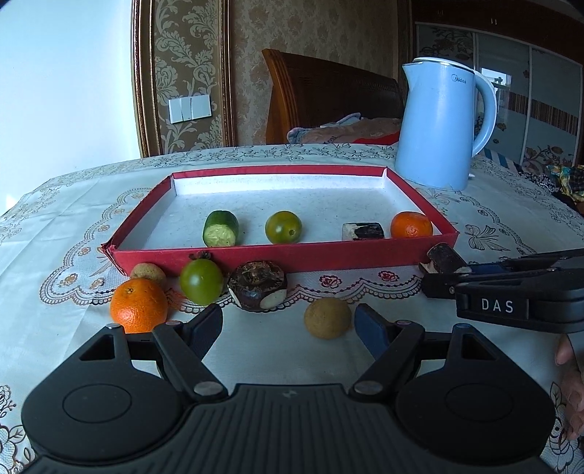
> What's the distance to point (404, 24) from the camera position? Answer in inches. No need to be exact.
81 inches
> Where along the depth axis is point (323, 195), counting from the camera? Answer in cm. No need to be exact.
36 centimetres
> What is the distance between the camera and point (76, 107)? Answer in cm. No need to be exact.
60 centimetres
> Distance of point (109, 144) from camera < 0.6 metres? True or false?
false
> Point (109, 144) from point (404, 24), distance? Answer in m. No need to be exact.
3.07 metres
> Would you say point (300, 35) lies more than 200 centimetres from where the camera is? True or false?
false
